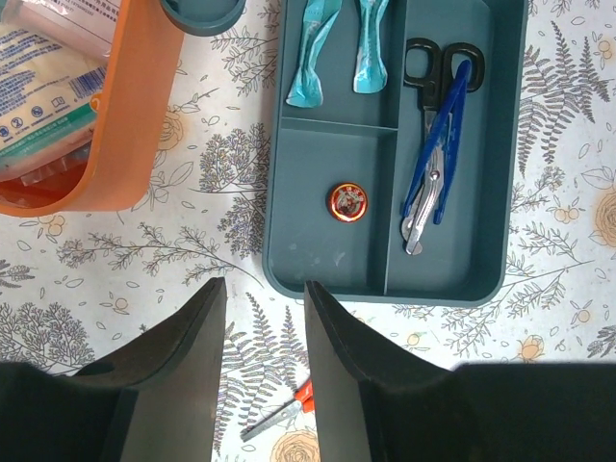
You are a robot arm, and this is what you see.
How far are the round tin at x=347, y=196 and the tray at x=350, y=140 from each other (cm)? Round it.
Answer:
About 4 cm apart.
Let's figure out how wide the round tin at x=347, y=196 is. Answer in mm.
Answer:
It measures about 26 mm.
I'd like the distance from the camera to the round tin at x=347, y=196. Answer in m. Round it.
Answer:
It's 0.27 m away.
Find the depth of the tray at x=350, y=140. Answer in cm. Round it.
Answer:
Estimated at 28 cm.
